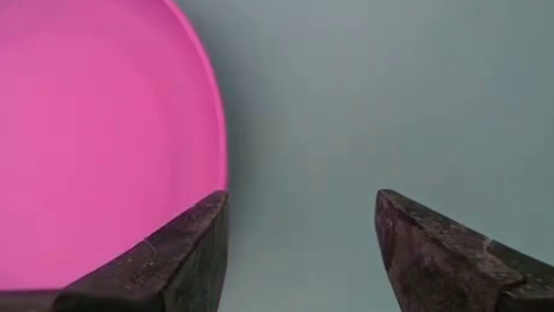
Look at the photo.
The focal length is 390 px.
How far off is the surface at <257, 28> from whoever took this picture?
=> 170 mm
What depth would a depth sensor at the camera report for the surface at <7, 115>?
=> 185 mm
How far apart, point to point, are the surface at <257, 28> and the surface at <412, 23>?
=> 65 mm
What's the extra depth of the surface at <384, 15> beyond the surface at <146, 310>?
=> 108 mm
